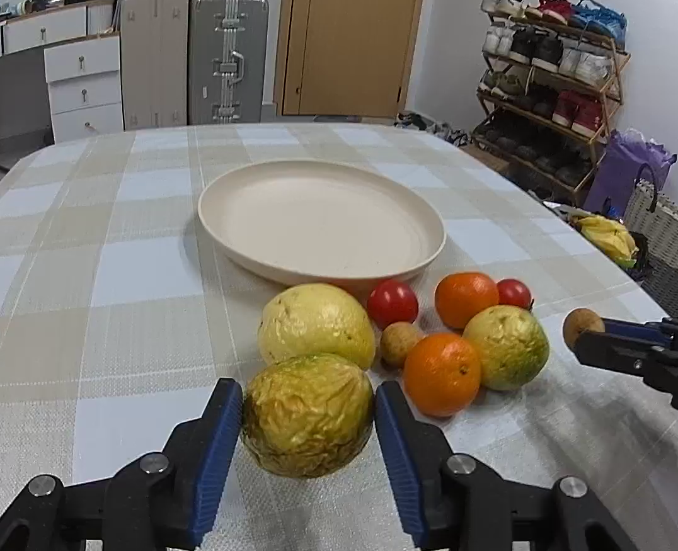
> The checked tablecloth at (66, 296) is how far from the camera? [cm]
27.3 centimeters
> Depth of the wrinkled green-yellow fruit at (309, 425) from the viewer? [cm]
10.8 centimeters
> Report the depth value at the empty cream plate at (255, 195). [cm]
44.5 centimeters
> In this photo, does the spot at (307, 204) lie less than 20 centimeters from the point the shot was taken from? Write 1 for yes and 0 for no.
0
